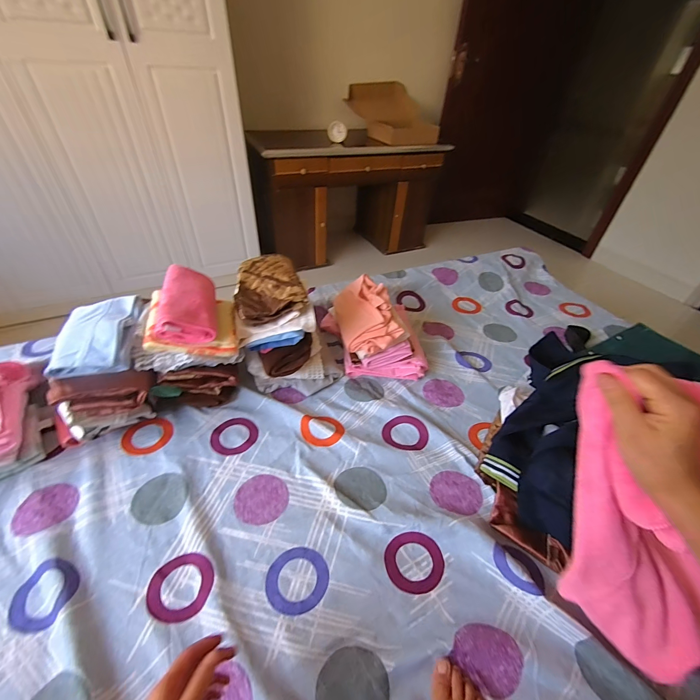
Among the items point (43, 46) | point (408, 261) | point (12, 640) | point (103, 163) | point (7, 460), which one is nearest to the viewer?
point (12, 640)

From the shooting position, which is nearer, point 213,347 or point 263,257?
point 213,347

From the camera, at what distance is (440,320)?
1.010 m

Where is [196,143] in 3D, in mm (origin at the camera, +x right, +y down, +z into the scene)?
(-617, -828, 1327)

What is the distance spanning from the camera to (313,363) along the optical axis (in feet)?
2.598

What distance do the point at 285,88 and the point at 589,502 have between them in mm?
2039

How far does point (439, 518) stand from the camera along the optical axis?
569mm

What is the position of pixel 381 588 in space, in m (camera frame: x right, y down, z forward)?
(0.048, 0.362, 0.504)

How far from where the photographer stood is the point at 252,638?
1.491ft

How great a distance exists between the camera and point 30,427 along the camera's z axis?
0.646 m

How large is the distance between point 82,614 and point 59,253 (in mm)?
1411

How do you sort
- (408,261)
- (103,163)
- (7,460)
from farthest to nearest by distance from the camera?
(408,261)
(103,163)
(7,460)

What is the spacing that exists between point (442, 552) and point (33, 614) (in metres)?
0.606

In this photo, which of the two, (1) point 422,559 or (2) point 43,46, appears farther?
(2) point 43,46

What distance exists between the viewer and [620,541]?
32.6cm

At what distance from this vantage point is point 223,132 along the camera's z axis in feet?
4.390

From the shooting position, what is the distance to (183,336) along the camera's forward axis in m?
0.591

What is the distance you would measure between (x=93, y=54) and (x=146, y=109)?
17.8cm

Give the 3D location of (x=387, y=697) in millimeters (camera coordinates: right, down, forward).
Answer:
(47, 442, 421)

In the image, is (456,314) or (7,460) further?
(456,314)

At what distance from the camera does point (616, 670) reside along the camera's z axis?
17.21 inches

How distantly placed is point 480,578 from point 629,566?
24.2 cm

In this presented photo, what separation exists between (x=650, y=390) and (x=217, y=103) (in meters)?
1.590
